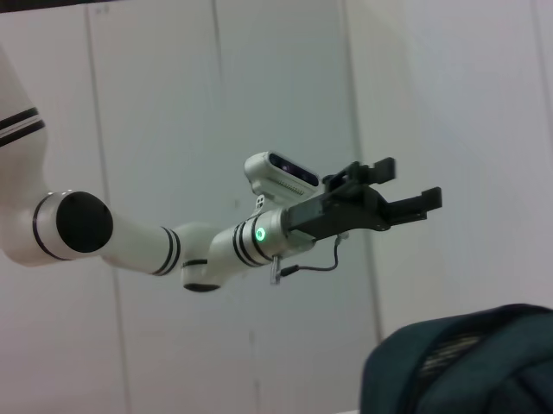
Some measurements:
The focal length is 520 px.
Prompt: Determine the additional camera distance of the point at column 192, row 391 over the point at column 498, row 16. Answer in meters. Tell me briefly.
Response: Estimated 0.72 m.

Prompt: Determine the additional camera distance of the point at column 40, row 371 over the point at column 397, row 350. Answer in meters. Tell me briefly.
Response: Estimated 1.15 m.

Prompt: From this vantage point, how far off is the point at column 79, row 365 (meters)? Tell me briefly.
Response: 1.53 m or so.

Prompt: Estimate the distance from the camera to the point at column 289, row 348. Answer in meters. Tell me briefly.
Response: 1.52 m or so.

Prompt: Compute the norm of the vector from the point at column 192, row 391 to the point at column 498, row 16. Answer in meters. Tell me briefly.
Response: Just about 1.24 m.

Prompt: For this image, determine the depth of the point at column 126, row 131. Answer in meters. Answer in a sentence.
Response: Its depth is about 1.52 m.

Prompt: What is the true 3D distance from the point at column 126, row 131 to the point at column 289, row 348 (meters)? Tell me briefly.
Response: 0.79 m

